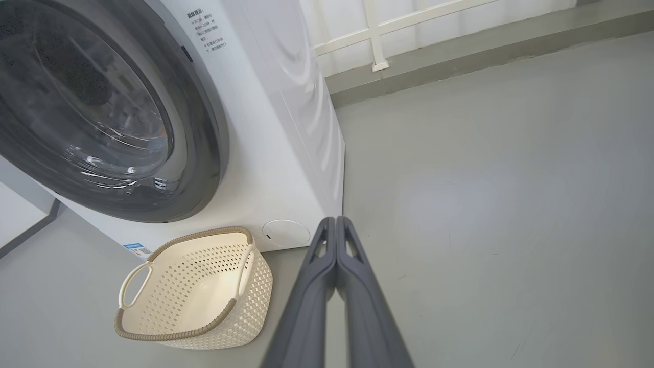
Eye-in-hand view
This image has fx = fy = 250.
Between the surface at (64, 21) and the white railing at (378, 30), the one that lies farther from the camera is the white railing at (378, 30).
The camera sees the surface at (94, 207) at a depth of 48.9 cm.
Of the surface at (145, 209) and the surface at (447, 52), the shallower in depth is the surface at (145, 209).
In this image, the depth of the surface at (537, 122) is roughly 64.5 cm.
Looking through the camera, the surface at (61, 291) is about 82.7 cm away.
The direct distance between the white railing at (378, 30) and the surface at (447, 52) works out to 30.1 cm.
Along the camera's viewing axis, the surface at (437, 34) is 105.9 cm out.
